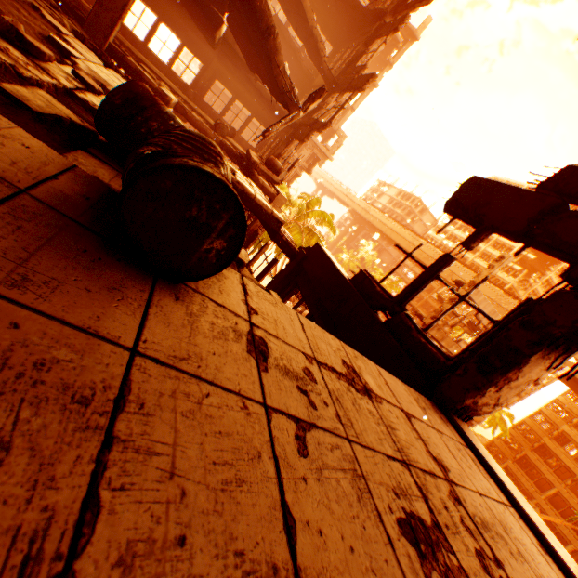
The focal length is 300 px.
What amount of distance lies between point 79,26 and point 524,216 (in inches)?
448

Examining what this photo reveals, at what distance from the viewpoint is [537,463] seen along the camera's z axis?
41.9 metres

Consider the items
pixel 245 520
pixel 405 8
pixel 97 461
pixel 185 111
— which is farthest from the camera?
pixel 405 8

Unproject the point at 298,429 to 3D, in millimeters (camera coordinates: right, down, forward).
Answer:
(40, 594, 1255)

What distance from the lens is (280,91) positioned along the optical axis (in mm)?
7438

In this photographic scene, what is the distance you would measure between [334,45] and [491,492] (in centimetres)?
2236

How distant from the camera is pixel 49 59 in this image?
2.74m

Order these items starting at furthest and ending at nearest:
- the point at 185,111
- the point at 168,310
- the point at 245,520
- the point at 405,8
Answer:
1. the point at 405,8
2. the point at 185,111
3. the point at 168,310
4. the point at 245,520

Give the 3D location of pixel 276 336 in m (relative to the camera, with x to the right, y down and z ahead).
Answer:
(-0.08, 0.29, 1.78)

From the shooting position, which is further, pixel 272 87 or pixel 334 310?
pixel 272 87

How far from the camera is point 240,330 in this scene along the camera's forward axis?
152cm

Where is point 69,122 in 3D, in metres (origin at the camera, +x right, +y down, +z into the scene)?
(-1.65, -1.25, 2.21)

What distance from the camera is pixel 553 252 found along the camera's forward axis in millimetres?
3724

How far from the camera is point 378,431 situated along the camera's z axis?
1826 millimetres

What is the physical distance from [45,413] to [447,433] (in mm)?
3360

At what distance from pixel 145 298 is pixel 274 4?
3927cm

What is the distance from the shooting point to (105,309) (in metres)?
0.98

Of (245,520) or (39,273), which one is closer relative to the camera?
(245,520)

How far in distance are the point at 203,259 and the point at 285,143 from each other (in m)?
15.9

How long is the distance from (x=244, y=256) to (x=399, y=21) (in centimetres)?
1523

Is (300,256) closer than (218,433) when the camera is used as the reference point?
No

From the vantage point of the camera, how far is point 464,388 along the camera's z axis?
11.3 ft

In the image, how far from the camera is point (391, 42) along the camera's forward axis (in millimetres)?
30589
